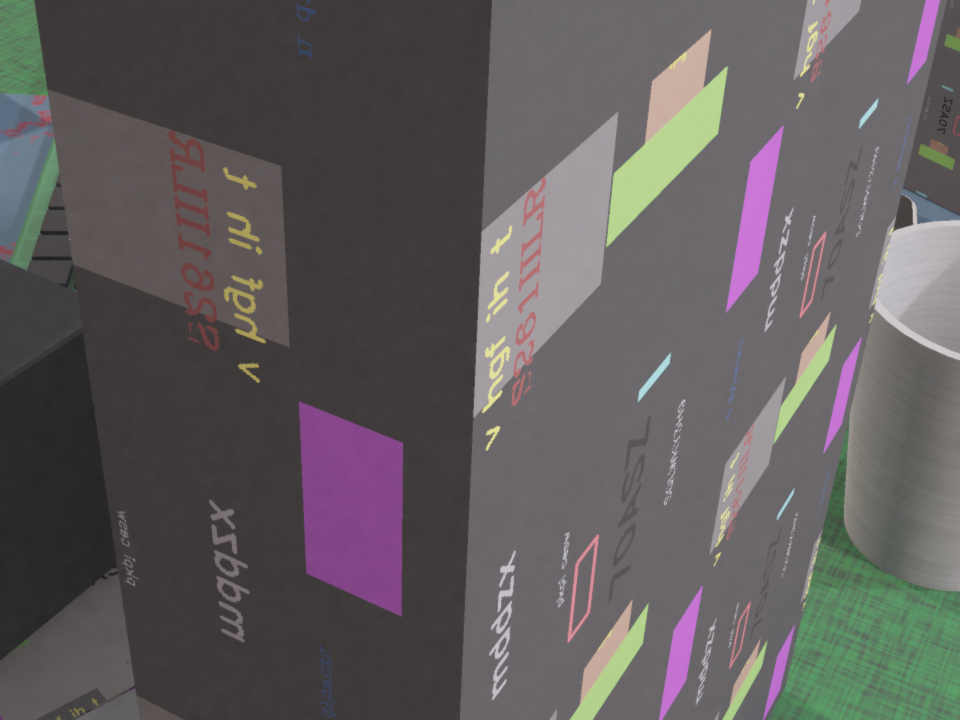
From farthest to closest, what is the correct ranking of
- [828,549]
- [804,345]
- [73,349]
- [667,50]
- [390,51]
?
[828,549]
[73,349]
[804,345]
[667,50]
[390,51]

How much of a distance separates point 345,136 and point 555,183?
2.3 centimetres

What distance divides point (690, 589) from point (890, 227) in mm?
110

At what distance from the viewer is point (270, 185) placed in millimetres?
150

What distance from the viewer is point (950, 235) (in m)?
0.466

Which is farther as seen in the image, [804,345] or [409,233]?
[804,345]

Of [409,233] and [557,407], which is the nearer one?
[409,233]

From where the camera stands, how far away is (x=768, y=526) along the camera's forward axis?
1.056 ft

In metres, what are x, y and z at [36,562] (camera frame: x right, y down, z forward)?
(-0.115, 0.052, 0.385)

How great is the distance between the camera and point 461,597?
0.168 metres

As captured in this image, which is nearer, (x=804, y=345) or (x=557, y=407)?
(x=557, y=407)

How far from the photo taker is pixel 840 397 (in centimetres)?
35.1

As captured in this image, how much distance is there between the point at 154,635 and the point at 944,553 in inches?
12.34

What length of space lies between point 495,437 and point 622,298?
1.26 inches

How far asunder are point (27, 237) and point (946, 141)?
0.391 m

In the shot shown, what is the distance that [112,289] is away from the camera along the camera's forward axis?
0.171 meters

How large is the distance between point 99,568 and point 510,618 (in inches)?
9.89

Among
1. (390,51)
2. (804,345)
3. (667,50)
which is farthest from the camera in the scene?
(804,345)

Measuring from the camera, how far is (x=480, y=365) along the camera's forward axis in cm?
14.9

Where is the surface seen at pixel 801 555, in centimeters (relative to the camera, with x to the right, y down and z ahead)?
(8.2, 5.0, 37.7)

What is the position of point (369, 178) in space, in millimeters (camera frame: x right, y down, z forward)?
(-11, -17, 143)

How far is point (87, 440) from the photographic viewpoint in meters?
0.385

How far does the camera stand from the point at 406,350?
0.152 metres
